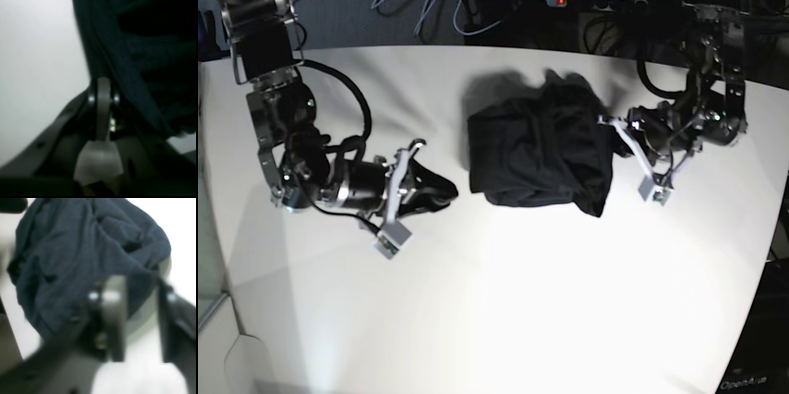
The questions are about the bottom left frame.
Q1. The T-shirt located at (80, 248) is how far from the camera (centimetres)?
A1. About 19.0 centimetres from the camera.

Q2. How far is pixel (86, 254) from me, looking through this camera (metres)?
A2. That's 0.183 metres.

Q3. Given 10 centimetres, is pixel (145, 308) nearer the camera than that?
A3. nope

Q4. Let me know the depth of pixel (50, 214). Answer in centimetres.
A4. Its depth is about 24.4 centimetres.

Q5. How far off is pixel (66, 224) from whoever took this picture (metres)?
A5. Approximately 0.211 metres.

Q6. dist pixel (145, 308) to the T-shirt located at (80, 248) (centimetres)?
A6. 8.7 centimetres or so.

